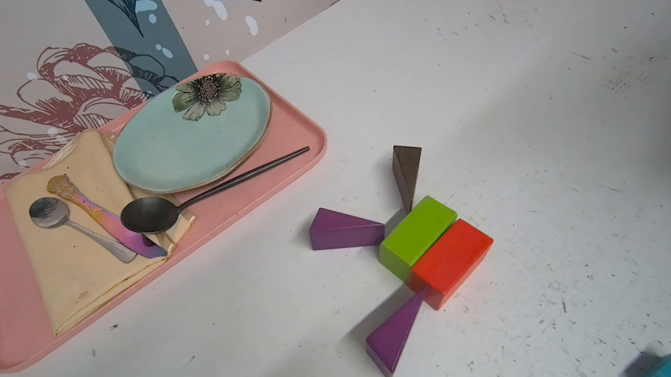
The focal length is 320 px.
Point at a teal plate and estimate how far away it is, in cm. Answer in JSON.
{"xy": [187, 147], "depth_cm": 38.9}
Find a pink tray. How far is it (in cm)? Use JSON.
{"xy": [2, 302], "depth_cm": 31.9}
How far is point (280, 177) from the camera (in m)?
0.345
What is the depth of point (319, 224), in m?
0.270
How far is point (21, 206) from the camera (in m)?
0.377
